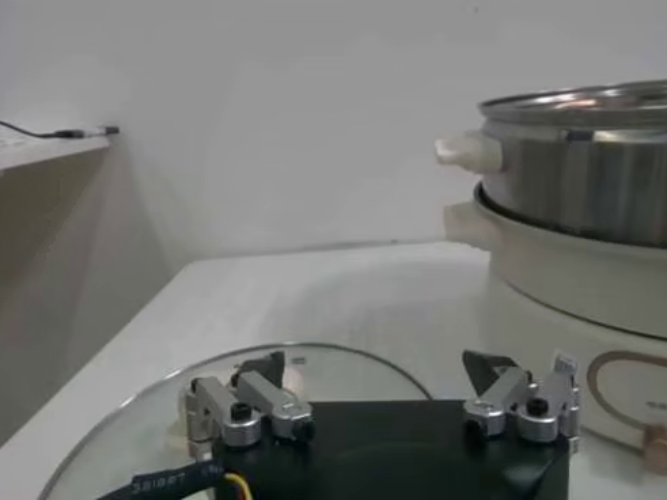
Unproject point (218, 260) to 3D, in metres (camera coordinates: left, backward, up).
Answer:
(0.193, -0.760, -0.017)

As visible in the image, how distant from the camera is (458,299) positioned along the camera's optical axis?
52.6cm

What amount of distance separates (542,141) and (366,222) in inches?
18.40

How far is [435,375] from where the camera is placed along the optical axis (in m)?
0.39

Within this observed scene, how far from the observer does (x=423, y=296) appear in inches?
21.26

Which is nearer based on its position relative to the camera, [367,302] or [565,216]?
[565,216]

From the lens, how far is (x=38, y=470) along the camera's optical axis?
0.34 metres

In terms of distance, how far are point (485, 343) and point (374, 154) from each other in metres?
0.36

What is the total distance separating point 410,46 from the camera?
632 mm

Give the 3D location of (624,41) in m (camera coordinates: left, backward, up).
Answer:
(-0.394, -0.593, 0.282)

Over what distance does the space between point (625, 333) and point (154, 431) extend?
351 millimetres

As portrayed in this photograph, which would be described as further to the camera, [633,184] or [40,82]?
[40,82]

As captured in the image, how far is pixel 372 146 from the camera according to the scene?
68.6 centimetres

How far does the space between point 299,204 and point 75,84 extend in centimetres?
39.2

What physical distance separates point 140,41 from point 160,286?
1.314ft

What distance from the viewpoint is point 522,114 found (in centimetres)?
27.9

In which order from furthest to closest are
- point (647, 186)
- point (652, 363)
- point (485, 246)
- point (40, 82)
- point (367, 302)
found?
point (40, 82) → point (367, 302) → point (485, 246) → point (652, 363) → point (647, 186)

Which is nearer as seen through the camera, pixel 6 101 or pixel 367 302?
pixel 367 302

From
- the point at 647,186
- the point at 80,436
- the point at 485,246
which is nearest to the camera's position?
the point at 647,186

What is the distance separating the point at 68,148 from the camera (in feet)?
2.07

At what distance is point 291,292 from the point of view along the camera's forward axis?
0.60m

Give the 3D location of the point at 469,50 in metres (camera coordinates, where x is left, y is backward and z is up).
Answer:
(-0.191, -0.623, 0.278)

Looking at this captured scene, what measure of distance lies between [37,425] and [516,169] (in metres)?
0.44
